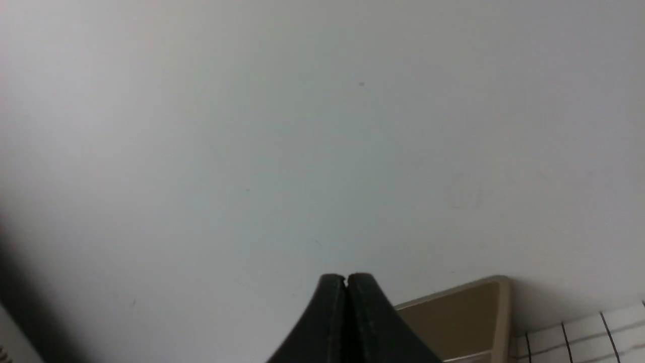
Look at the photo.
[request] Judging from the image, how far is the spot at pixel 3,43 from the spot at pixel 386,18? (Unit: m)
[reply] About 0.476 m.
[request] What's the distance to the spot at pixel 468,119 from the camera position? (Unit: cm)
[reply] About 47.1 cm.
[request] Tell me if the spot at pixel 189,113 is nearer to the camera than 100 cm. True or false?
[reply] True.
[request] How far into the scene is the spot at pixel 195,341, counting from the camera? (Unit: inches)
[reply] About 26.9 in.
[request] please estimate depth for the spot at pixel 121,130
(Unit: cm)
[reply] About 57.5 cm.
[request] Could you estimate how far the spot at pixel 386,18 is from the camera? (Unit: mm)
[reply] About 454 mm.
